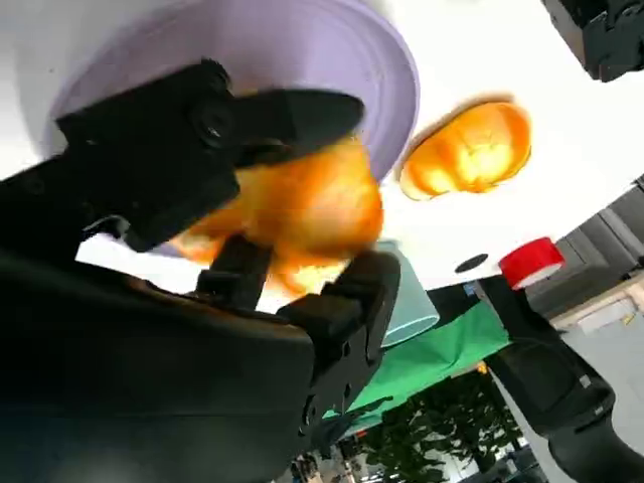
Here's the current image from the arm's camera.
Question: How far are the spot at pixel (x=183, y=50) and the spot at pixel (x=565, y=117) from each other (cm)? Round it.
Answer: about 32 cm

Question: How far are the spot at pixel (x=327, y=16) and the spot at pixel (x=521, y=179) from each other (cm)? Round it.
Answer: about 32 cm

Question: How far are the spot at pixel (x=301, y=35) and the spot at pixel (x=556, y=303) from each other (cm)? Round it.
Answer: about 206 cm

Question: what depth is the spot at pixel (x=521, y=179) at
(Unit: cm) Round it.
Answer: about 42 cm

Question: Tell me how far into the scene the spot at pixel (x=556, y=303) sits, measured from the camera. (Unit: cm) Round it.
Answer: about 186 cm

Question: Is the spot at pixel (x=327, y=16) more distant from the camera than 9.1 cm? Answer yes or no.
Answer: yes

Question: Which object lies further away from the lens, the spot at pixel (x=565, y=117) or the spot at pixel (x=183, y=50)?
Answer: the spot at pixel (x=565, y=117)

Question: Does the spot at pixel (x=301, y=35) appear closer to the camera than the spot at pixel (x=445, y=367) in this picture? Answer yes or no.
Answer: yes

